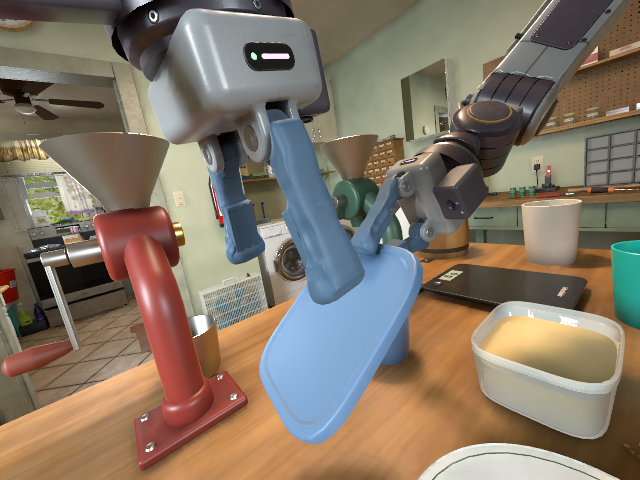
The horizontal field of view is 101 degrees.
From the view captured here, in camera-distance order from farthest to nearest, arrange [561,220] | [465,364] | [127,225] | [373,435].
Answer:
1. [561,220]
2. [465,364]
3. [127,225]
4. [373,435]

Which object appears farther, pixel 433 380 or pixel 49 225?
pixel 49 225

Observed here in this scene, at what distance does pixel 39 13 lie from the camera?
6.9 cm

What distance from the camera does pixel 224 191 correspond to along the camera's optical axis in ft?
0.49

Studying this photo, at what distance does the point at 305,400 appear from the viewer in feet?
0.55

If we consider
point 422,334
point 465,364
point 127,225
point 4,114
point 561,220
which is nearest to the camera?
point 127,225

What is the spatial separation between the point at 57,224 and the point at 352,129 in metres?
4.04

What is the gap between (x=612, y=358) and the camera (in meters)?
0.25

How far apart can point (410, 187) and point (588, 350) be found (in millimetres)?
247

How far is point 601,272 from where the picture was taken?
50.5 centimetres

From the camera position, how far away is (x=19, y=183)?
3324 mm

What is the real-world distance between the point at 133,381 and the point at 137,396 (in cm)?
4.6

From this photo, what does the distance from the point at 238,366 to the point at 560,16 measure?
562 millimetres

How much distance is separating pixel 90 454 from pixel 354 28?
3.27 metres

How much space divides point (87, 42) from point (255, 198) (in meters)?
1.75

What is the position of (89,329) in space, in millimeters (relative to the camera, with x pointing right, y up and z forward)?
(-2529, -982, 2908)

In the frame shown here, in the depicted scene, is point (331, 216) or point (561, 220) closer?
point (331, 216)

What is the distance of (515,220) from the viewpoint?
1635mm

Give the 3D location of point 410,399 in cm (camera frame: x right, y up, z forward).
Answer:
(9.8, -17.2, 28.6)

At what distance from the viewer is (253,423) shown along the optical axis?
286 mm

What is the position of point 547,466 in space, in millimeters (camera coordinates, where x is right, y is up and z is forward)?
(162, -161, 188)

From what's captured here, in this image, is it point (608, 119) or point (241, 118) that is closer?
point (241, 118)

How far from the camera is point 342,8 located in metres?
2.25
